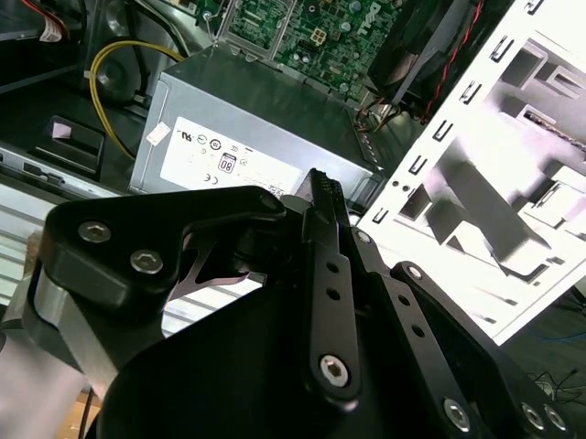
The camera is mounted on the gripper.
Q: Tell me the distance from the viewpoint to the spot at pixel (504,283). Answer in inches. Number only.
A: 18.5
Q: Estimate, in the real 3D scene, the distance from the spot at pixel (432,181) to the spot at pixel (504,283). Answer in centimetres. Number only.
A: 19.5
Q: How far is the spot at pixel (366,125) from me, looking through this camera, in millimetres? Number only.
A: 283
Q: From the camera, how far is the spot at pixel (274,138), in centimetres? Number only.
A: 21.0
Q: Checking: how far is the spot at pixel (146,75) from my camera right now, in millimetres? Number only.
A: 337
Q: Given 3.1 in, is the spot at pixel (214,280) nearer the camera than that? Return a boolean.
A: False
